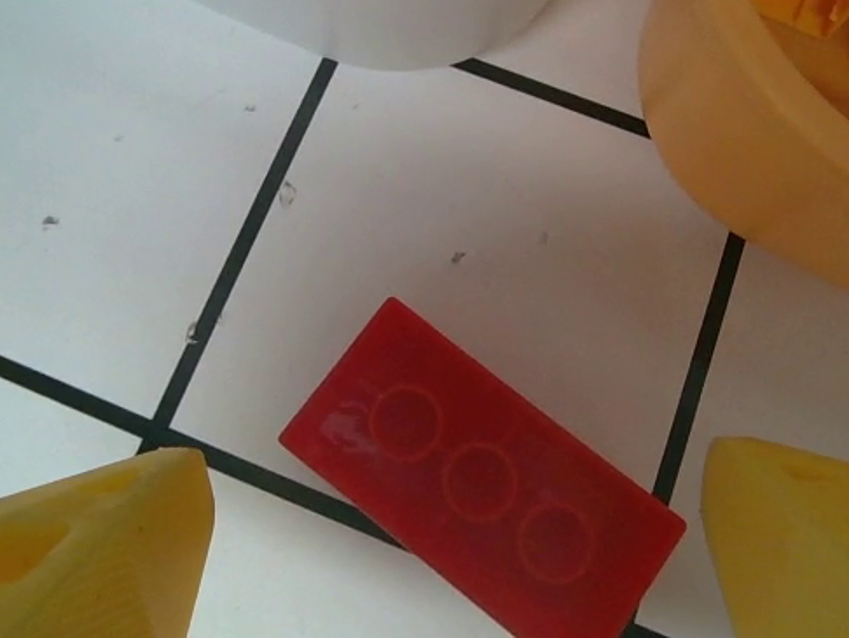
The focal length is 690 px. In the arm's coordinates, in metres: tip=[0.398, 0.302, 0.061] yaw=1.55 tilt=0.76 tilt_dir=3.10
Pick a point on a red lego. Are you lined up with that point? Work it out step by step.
Red lego: pixel (456, 464)
Spot straight below the gripper: (449, 471)
Gap right in the image ≈ 0.001 m
Gap up in the image ≈ 0.001 m
Image right, in the arm's axes = (cos(yaw), sin(yaw)) = (cos(1.55), sin(1.55)) = (0.021, 1.000)
Image up, in the arm's axes = (-sin(yaw), cos(yaw)) = (-1.000, 0.021)
Move = gap right · image right + gap up · image up = 0.001 · (0.021, 1.000) + 0.001 · (-1.000, 0.021) = (-0.001, 0.001) m
Goal = tip + move = (0.398, 0.302) + (-0.001, 0.001) = (0.397, 0.303) m
Distance to move = √((-0.001)² + 0.001²) = 0.001 m
Lined up (within 0.02 m)? 0.001 < 0.02, so yes
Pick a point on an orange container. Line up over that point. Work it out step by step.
Orange container: pixel (774, 123)
Spot straight below the gripper: (449, 471)
Gap right in the image ≈ 0.045 m
Gap up in the image ≈ 0.046 m
Image right, in the arm's axes = (cos(yaw), sin(yaw)) = (cos(1.55), sin(1.55)) = (0.021, 1.000)
Image up, in the arm's axes = (-sin(yaw), cos(yaw)) = (-1.000, 0.021)
Move = gap right · image right + gap up · image up = 0.045 · (0.021, 1.000) + 0.046 · (-1.000, 0.021) = (-0.045, 0.046) m
Goal = tip + move = (0.398, 0.302) + (-0.045, 0.046) = (0.353, 0.348) m
Distance to move = √((-0.045)² + 0.046²) = 0.064 m
Lined up to begin with (within 0.02 m)? 0.064 ≥ 0.02, so no
